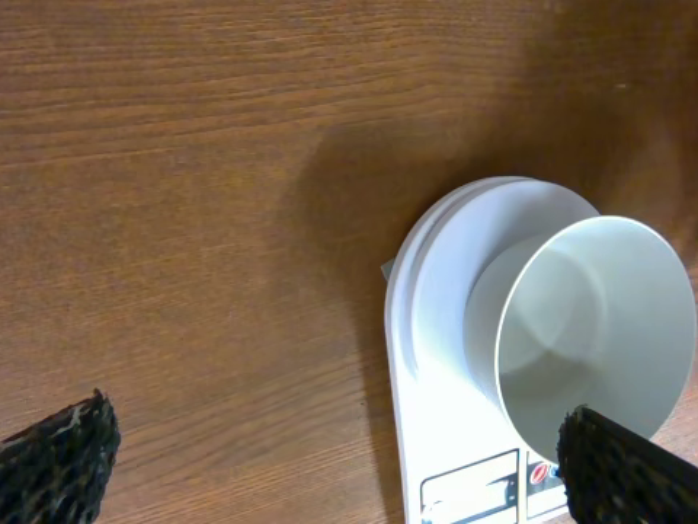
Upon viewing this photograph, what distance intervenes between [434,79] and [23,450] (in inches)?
10.42

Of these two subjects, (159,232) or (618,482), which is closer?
(618,482)

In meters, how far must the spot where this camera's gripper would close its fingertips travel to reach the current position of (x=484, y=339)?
0.13

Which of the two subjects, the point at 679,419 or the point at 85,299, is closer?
the point at 85,299

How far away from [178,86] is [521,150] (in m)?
0.20

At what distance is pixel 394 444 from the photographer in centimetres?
28.4

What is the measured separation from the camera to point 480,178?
0.29m

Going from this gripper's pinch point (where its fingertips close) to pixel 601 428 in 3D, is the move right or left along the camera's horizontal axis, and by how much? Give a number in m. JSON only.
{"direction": "right", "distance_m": 0.048}

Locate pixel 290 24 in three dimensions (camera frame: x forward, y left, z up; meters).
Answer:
(0.248, 0.031, 0.125)

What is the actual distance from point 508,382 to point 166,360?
182mm

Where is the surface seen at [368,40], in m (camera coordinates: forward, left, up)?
(0.261, -0.011, 0.123)

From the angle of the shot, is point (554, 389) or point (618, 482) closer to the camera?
point (618, 482)

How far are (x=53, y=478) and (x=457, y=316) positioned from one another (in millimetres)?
200

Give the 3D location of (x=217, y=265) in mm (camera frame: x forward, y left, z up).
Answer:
(244, 68, -2)

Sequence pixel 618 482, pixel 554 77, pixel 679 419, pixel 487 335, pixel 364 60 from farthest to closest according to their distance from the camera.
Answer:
pixel 679 419, pixel 554 77, pixel 364 60, pixel 487 335, pixel 618 482

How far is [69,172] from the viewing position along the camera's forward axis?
0.724 feet

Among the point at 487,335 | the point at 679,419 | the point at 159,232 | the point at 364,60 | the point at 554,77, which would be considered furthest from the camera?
the point at 679,419

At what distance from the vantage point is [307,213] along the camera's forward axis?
10.14 inches

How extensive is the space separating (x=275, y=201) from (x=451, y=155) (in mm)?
109

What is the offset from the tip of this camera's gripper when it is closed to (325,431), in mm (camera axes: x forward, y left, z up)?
(174, 12, -63)

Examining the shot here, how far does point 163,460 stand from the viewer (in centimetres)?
24.3

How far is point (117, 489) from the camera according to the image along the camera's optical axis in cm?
23.7

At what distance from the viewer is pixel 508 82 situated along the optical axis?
291 millimetres

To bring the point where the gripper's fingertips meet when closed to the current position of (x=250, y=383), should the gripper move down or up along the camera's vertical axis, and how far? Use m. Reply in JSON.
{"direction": "down", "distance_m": 0.032}

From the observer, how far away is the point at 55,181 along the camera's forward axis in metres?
0.22

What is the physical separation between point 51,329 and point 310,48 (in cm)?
19.2

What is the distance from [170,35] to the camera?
23.0cm
